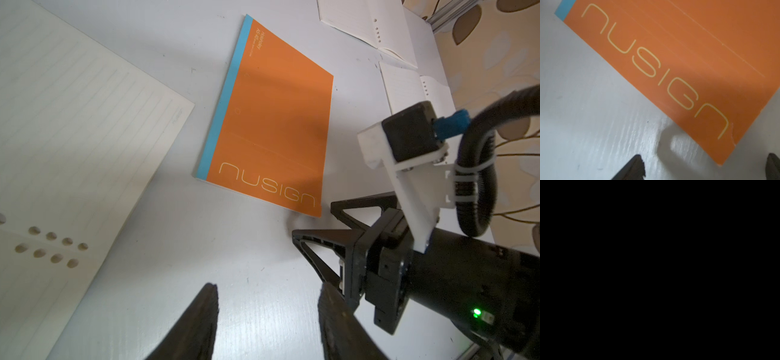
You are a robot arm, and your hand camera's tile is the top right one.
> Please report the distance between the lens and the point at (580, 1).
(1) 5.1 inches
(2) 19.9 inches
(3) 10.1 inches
1
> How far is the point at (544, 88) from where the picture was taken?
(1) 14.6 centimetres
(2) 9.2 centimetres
1
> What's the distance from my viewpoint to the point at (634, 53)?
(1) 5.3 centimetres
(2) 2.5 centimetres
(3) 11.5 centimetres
3
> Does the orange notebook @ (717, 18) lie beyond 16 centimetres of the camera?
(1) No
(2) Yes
1
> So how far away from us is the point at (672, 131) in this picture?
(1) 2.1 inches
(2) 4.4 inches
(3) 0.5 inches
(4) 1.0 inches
2
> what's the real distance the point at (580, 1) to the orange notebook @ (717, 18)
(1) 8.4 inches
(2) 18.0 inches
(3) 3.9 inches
3
